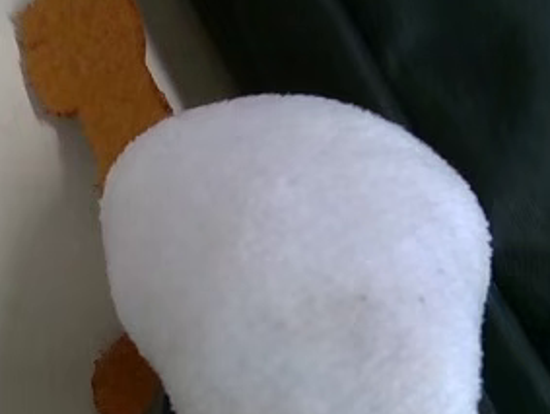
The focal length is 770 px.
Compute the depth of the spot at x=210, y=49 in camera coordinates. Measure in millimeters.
Approximately 129 millimeters
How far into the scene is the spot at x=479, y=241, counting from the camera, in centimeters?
Approximately 7.1 centimeters
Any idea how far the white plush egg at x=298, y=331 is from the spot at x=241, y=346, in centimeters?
Approximately 0.5 centimeters
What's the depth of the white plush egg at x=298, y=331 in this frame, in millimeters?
Approximately 59 millimeters
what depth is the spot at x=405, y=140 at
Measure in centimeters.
Approximately 7.5 centimeters
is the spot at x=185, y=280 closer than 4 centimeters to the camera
No
